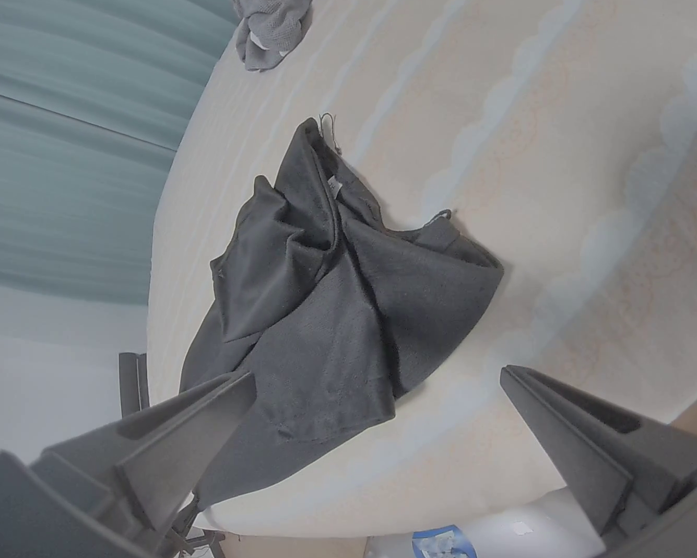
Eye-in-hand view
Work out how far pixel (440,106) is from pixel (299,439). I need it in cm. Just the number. 22.2
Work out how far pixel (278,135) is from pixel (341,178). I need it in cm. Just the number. 15.0
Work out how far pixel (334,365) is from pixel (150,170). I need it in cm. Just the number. 190.3
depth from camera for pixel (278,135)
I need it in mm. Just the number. 266
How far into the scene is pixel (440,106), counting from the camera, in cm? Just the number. 12.5
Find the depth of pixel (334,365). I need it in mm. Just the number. 149
